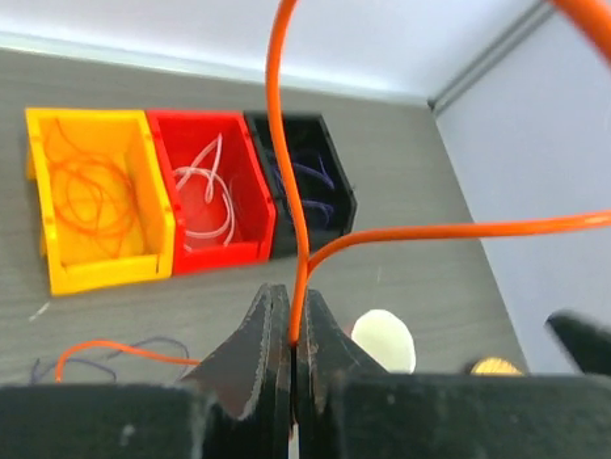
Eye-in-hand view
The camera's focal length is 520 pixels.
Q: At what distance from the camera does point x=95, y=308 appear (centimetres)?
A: 52.7
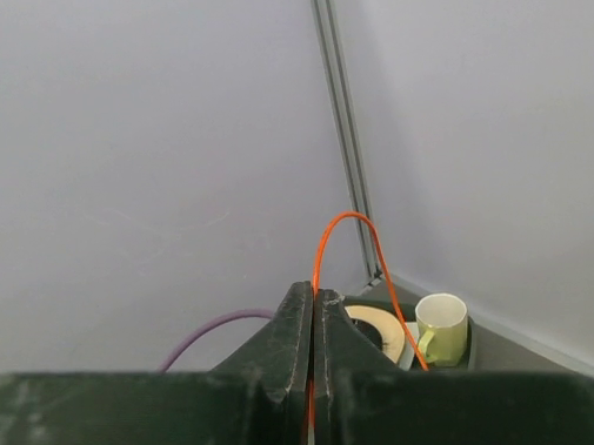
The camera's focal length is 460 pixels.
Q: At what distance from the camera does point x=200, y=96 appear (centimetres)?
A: 73.9
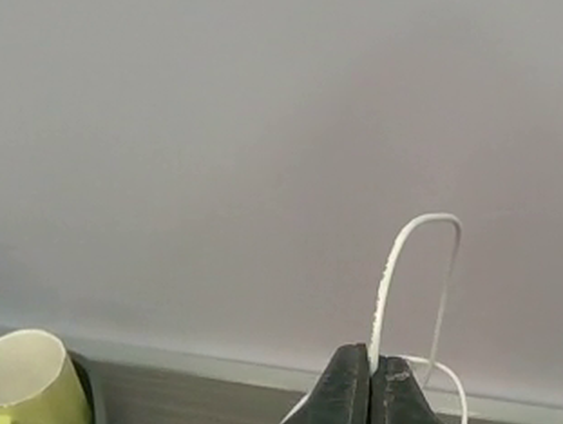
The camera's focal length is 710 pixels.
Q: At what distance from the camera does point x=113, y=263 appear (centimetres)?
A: 71.4
